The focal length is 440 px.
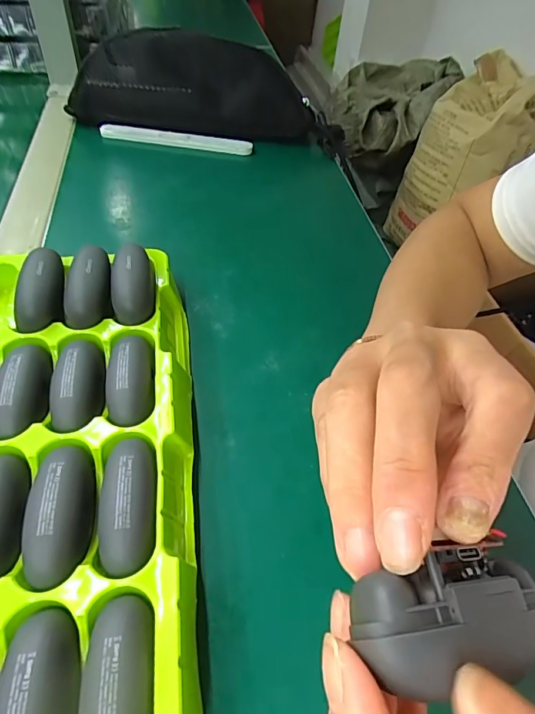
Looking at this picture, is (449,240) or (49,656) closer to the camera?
(49,656)

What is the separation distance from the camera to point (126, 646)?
166 millimetres

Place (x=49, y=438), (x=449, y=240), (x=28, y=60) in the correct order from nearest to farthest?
(x=49, y=438) → (x=449, y=240) → (x=28, y=60)

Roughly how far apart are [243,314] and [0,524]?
205 millimetres

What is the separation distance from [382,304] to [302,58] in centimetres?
208.9

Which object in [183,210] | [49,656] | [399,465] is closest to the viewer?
[399,465]

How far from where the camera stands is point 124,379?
0.804 feet

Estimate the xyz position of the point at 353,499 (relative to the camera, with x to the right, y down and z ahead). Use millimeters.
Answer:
(24, 40, 125)

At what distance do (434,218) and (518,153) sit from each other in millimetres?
891

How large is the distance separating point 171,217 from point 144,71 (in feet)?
0.645

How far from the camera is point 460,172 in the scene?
1075 mm

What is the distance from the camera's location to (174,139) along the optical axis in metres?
0.512

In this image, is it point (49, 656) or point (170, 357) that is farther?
point (170, 357)

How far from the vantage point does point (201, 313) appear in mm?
336

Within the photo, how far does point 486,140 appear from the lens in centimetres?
100.5

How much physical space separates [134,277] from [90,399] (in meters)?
0.091

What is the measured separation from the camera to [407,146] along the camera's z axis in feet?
4.268

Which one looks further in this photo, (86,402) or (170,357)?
(170,357)

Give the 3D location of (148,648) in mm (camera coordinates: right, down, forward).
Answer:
(-46, 113, 170)

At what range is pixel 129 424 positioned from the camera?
9.37 inches

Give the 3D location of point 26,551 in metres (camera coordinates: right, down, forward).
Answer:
(-0.106, 0.085, 0.192)

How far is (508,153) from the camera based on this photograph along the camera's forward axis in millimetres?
1025

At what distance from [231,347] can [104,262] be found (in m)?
0.104
